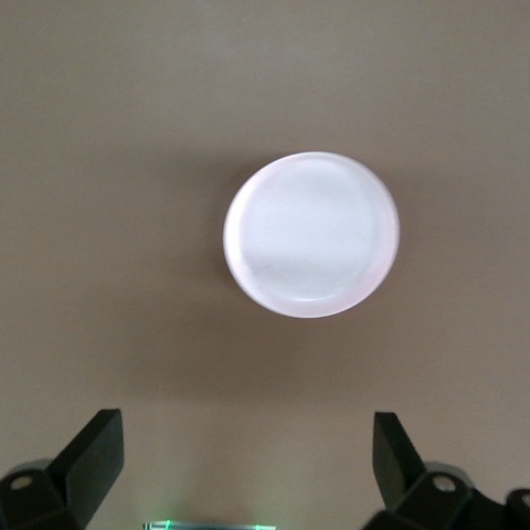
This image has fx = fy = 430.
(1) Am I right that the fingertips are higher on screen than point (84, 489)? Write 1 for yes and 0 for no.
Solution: 1
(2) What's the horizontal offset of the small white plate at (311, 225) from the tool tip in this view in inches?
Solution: right 1.9
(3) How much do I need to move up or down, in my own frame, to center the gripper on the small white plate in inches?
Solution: up 2.7
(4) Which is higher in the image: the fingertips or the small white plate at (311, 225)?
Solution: the small white plate at (311, 225)
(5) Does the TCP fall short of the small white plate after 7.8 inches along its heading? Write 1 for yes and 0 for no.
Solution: 1
